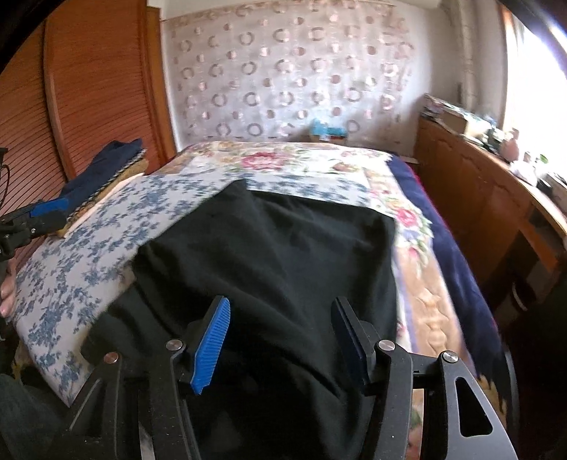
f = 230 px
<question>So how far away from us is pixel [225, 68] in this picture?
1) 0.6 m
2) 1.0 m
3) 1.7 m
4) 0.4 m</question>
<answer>3)</answer>
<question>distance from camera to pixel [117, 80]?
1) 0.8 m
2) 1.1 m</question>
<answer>1)</answer>
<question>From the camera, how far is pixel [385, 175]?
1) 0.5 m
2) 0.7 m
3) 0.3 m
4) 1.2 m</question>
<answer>4)</answer>
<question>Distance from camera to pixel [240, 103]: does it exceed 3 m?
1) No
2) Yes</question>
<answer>1)</answer>
